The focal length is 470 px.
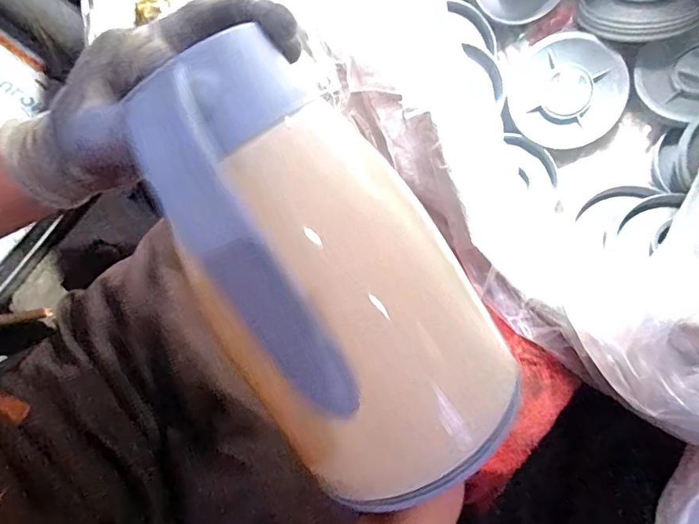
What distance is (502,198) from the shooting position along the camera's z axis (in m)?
0.653

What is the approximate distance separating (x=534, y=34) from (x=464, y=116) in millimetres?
134

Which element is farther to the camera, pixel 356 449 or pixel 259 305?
pixel 356 449

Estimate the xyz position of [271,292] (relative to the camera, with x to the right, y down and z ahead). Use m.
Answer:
(-0.027, 0.011, 0.164)

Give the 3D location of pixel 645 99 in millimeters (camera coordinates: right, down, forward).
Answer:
(358, -197, 587)

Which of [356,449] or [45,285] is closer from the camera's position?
[356,449]

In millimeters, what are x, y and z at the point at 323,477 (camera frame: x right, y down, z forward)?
(-14, 115, 250)

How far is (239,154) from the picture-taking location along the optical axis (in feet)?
0.660

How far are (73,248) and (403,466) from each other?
683 mm

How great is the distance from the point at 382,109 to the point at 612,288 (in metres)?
0.341

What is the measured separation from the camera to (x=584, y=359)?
44.4cm

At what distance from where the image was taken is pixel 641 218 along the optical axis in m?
0.575

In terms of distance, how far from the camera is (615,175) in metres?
0.614

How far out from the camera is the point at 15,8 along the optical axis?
0.783m

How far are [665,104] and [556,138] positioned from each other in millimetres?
122

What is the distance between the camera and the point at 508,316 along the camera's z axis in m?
0.483

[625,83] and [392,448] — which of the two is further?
[625,83]

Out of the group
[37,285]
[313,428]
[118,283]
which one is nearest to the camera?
[313,428]

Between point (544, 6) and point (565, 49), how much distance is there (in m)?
0.064

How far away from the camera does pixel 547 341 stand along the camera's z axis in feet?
1.545

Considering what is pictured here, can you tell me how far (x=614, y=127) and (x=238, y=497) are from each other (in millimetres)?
614

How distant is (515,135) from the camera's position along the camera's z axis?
628mm

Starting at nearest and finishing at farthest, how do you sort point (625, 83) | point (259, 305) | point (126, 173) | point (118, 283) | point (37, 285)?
point (259, 305)
point (126, 173)
point (118, 283)
point (625, 83)
point (37, 285)
